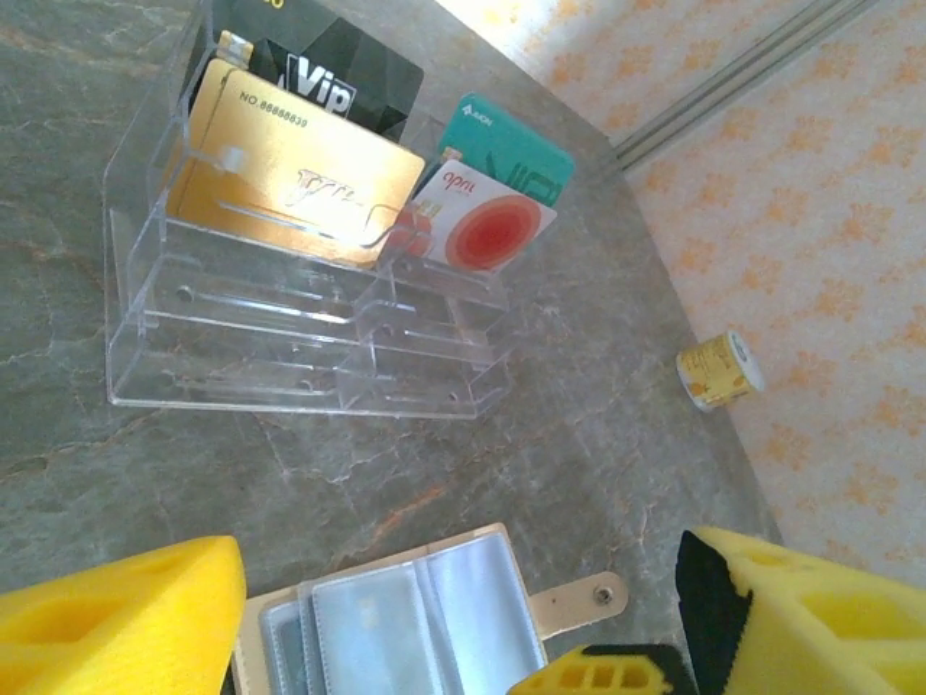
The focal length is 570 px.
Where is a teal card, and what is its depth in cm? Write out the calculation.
Location: (505, 145)
Endpoints: (495, 178), (522, 124)
Size in the image = sqrt((522 - 495)**2 + (178 - 124)**2) = 60 px
Physical size ~ 2.8 cm
Depth = focal length * physical size / size in the image = 570 * 2.8 / 60 = 26.6 cm
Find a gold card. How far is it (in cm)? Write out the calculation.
Location: (291, 181)
Endpoints: (187, 128), (389, 229)
Size in the image = sqrt((389 - 187)**2 + (229 - 128)**2) = 226 px
Physical size ~ 8.9 cm
Depth = focal length * physical size / size in the image = 570 * 8.9 / 226 = 22.4 cm
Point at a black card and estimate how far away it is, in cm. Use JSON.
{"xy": [339, 87], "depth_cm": 21.6}
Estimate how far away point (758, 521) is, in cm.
61.1
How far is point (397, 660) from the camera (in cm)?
22.7
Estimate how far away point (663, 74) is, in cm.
77.3
